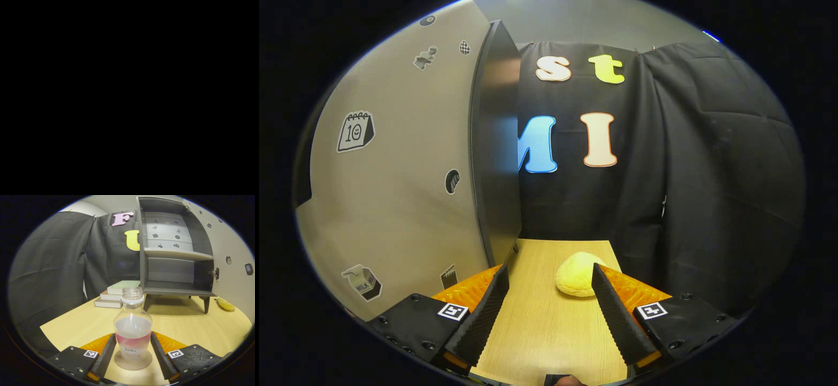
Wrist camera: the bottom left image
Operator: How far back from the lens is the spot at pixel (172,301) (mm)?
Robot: It's about 510 mm away.
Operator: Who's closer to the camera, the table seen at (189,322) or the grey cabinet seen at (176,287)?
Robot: The table, I think.
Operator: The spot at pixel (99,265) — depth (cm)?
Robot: 92.5 cm from the camera.
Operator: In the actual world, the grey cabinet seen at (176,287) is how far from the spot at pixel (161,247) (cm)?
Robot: Approximately 40.0 cm.
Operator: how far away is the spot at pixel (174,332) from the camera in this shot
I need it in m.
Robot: The camera is 0.252 m from the spot at pixel (174,332).
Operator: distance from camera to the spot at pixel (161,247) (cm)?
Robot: Looks like 54.1 cm.
